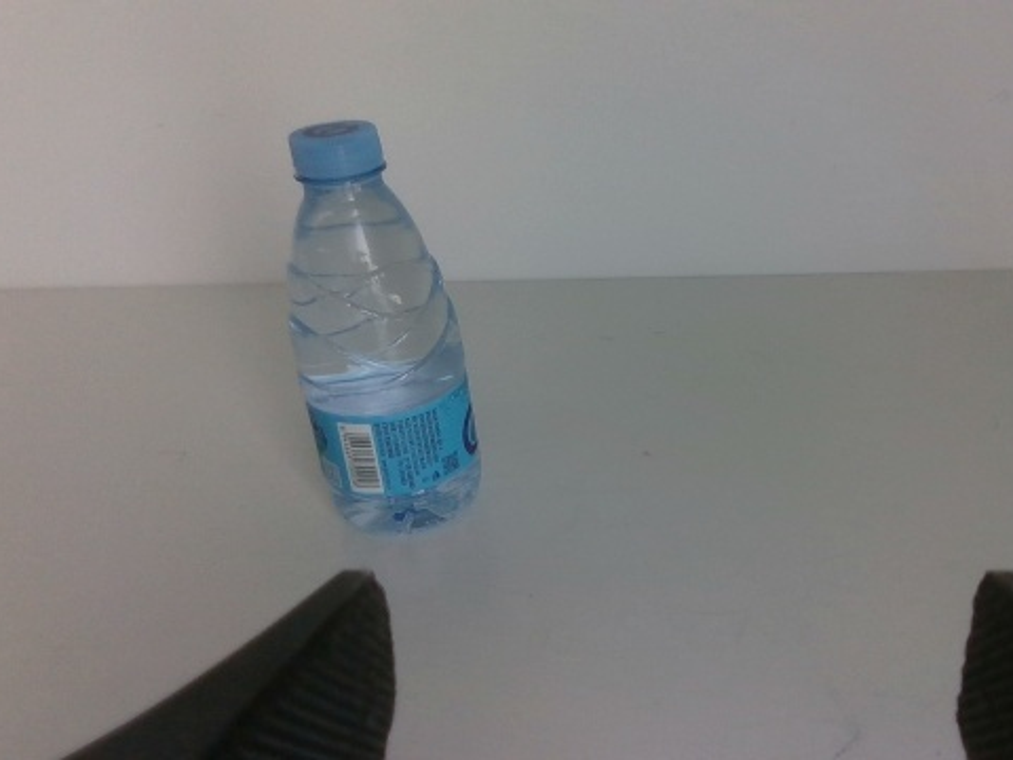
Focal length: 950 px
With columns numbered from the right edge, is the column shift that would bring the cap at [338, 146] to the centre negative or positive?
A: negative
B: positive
A
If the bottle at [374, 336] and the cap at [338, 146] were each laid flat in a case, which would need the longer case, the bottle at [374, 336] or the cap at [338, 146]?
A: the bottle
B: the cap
A
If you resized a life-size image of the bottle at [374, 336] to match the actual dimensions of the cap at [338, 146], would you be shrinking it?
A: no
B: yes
B
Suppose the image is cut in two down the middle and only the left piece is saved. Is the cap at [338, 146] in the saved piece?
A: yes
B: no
A
